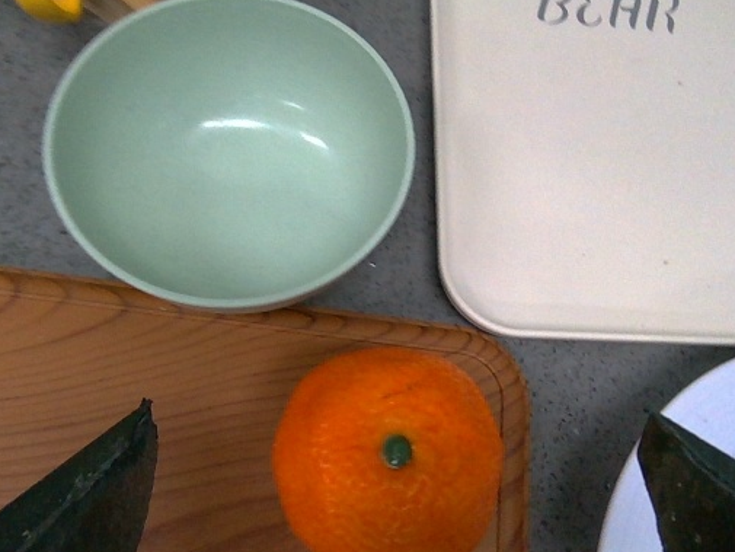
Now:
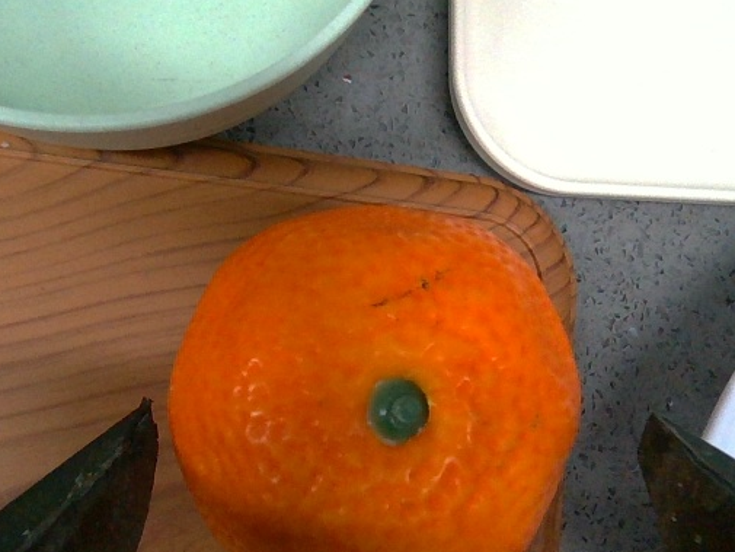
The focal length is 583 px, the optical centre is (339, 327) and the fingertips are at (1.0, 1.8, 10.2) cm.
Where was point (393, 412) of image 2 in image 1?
[394, 452]
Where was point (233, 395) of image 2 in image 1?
[312, 443]
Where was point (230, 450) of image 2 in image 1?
[310, 472]
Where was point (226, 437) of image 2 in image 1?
[308, 465]
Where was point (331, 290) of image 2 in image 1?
[361, 390]
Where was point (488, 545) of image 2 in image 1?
[446, 526]
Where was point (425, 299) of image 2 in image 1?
[410, 394]
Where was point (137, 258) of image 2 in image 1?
[241, 377]
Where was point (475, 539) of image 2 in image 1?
[438, 522]
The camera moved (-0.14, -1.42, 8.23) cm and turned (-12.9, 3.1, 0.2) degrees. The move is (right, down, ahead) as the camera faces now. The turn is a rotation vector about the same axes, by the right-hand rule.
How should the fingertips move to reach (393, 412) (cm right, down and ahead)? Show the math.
In image 1: (394, 452)
Lens distortion: small
Without the rotation = (394, 452) rotated by (12.9, -3.1, -0.2) degrees = (362, 319)
Disparity in y = 319 - 412 = -93 px
Pixels from centre = 319 - 327 = -8 px
Depth = (focal length × move down - pixels from centre × move ahead) / disparity = (583 × (-1.42) - (-8) × 8.23) / (-93) = (-827.86 - (-65.84)) / (-93) = -762.02 / (-93) = 8.2 cm
Right of the camera = (x - centre x) × depth / focal length = (393 - 339) × 8.2 / 583 = 0.8 cm
Down from the camera = (y - centre y) × depth / focal length = (412 - 327) × 8.2 / 583 = 1.2 cm
Offset = (right, down, depth) - fingertips = (0.8, 1.2, 8.2) - (1.0, 1.8, 10.2) = (-0.2, -0.6, -2.0) cm
If I closed now, would that point be between the fingertips? maybe
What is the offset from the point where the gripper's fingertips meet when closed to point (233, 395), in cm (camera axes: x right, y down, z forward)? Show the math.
In image 1: (312, 443)
Lens distortion: small
Without the rotation = (312, 443) rotated by (12.9, -3.1, -0.2) degrees = (281, 311)
Disparity in y = 311 - 395 = -84 px
Pixels from centre = 311 - 327 = -16 px
Depth = (focal length × move down - pixels from centre × move ahead) / disparity = (583 × (-1.42) - (-16) × 8.23) / (-84) = (-827.86 - (-131.68)) / (-84) = -696.18 / (-84) = 8.3 cm
Right of the camera = (x - centre x) × depth / focal length = (233 - 339) × 8.3 / 583 = -1.5 cm
Down from the camera = (y - centre y) × depth / focal length = (395 - 327) × 8.3 / 583 = 1.0 cm
Offset = (right, down, depth) - fingertips = (-1.5, 1.0, 8.3) - (1.0, 1.8, 10.2) = (-2.5, -0.8, -1.9) cm
If I closed now, would that point be between the fingertips? maybe
